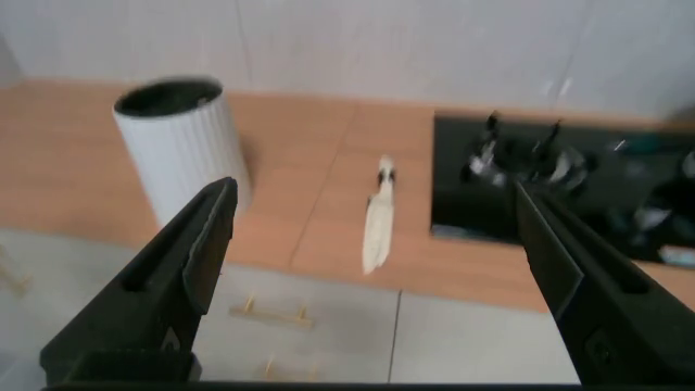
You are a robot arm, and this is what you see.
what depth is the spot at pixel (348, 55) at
approx. 92.3 cm
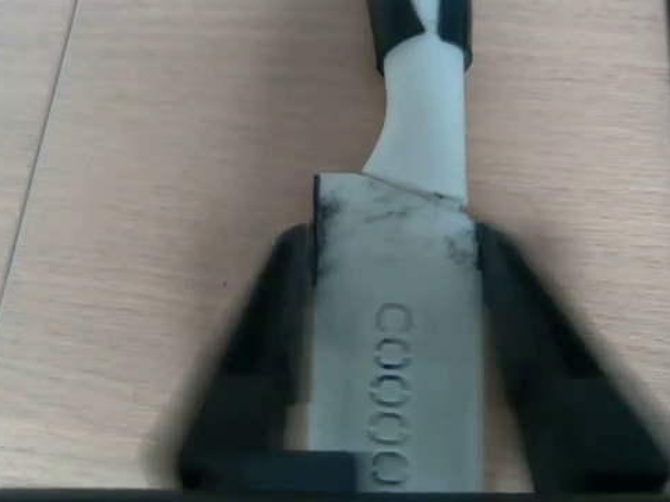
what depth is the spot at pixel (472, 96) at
approx. 15.7 cm
